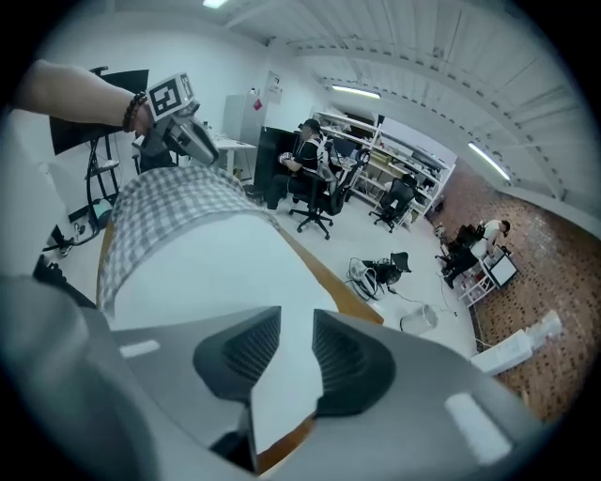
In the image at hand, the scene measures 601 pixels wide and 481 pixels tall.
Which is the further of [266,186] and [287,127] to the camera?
[287,127]

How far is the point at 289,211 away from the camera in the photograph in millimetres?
1949

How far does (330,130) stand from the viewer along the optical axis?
2886 mm

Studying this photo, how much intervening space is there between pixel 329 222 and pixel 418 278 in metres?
1.554

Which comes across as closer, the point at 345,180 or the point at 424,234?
the point at 345,180

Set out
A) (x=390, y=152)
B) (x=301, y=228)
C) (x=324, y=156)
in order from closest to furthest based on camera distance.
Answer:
(x=324, y=156) → (x=301, y=228) → (x=390, y=152)

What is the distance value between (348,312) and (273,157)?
1.761 m

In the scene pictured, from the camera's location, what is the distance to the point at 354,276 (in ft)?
3.938

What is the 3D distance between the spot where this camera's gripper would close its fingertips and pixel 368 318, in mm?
366

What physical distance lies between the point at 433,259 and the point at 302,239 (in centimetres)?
266.5

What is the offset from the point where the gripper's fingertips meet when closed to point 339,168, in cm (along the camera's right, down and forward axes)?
(40.6, -75.3, 131.3)

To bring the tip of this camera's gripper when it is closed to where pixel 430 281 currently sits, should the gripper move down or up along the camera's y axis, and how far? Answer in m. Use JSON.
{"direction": "down", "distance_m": 0.658}

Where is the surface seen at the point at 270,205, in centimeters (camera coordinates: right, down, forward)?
(-37.8, -35.9, 171.5)

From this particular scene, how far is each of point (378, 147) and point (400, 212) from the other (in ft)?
4.937

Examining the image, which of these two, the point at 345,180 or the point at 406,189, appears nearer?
the point at 345,180

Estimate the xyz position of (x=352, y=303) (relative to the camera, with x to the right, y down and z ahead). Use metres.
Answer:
(0.147, 0.201, 0.379)

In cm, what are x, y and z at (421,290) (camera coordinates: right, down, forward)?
(156.8, 73.9, 149.2)

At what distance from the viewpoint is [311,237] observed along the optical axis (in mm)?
1721

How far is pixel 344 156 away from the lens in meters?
2.643

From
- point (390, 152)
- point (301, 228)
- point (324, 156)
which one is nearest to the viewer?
point (324, 156)

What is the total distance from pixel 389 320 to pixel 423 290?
92.1cm

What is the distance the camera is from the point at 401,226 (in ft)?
9.383

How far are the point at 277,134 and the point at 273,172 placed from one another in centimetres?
46.5

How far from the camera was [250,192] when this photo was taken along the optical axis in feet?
5.724

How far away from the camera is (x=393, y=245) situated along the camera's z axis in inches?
83.83

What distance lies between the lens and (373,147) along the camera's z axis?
8.719 feet

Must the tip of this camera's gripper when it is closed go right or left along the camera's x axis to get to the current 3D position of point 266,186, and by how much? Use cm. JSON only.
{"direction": "left", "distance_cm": 47.1}
